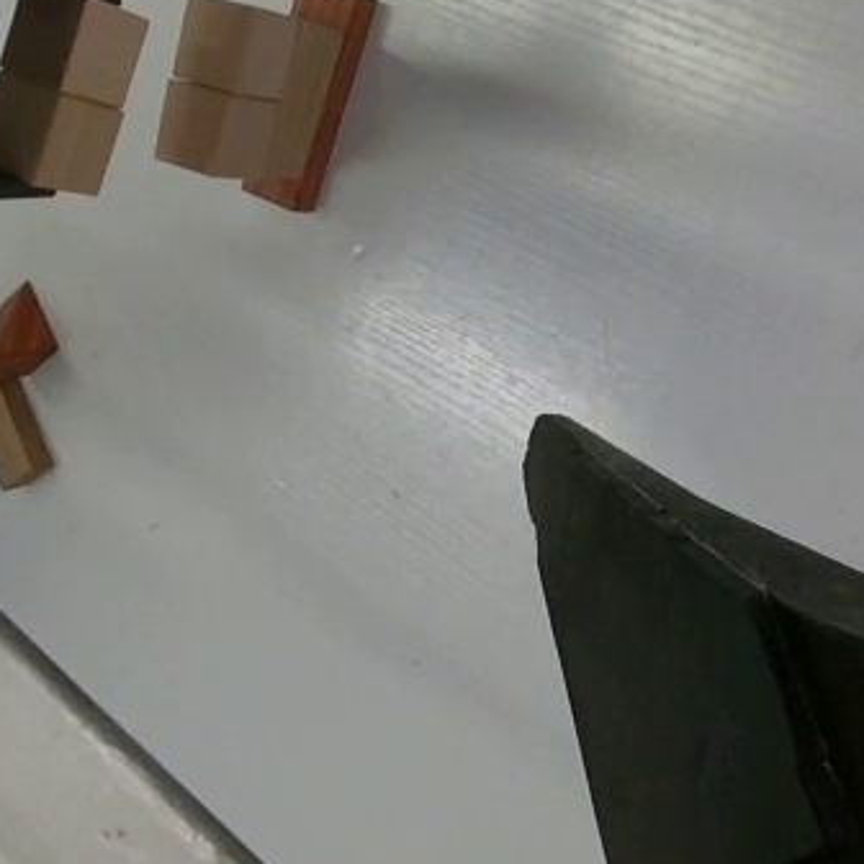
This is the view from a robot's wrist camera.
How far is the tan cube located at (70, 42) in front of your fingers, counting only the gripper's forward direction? approximately 173 mm
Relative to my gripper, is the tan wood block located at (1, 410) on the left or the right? left
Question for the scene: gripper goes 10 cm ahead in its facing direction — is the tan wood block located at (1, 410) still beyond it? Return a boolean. true
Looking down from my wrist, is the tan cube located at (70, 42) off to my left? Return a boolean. true
